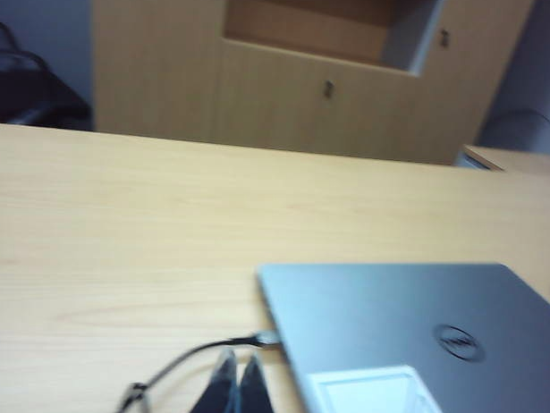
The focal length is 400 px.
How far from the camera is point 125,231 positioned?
0.449m

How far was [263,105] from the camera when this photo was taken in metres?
1.950

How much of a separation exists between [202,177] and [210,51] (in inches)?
52.69

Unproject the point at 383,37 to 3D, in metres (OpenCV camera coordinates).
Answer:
(0.642, -1.000, 2.419)

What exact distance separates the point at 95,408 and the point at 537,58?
3141mm

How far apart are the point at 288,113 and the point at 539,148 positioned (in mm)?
1739

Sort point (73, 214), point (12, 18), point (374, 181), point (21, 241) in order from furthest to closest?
point (12, 18)
point (374, 181)
point (73, 214)
point (21, 241)

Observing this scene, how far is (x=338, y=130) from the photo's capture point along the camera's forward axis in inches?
83.62

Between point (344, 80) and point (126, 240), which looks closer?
point (126, 240)

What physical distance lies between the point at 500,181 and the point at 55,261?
860mm

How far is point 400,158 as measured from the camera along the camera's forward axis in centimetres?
231.4

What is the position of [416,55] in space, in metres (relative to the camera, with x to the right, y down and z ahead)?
(0.737, -0.786, 2.124)

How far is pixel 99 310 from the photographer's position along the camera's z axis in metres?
0.344

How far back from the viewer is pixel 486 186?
0.826 meters

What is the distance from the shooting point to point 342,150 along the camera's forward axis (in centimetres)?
218.9

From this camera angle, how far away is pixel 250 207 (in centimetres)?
55.2

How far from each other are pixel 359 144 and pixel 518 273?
1718 mm

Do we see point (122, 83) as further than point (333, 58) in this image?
No

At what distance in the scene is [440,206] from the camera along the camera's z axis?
0.686 meters

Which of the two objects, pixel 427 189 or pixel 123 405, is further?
pixel 427 189

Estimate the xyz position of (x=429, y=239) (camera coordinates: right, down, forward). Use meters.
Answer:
(0.220, 0.046, 0.575)

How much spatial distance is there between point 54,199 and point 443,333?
44.2 cm

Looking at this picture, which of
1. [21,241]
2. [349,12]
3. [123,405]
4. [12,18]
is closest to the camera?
[123,405]
